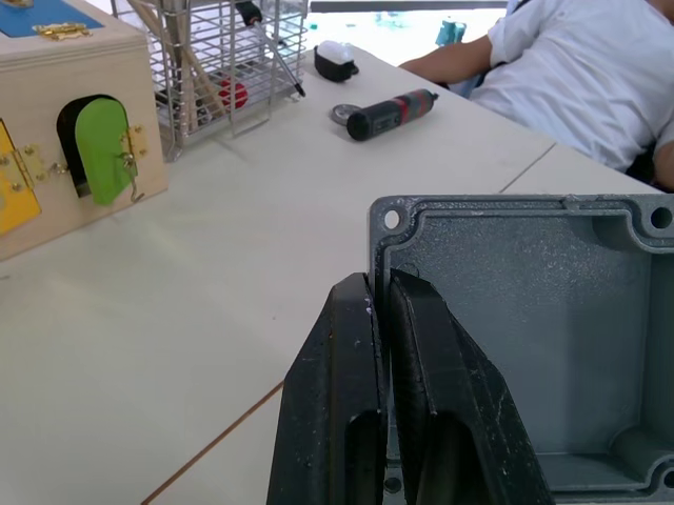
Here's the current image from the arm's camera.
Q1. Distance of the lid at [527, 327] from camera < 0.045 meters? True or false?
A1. False

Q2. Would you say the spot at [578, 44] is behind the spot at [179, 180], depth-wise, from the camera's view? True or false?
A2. True

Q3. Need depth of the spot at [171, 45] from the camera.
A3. 0.335 meters

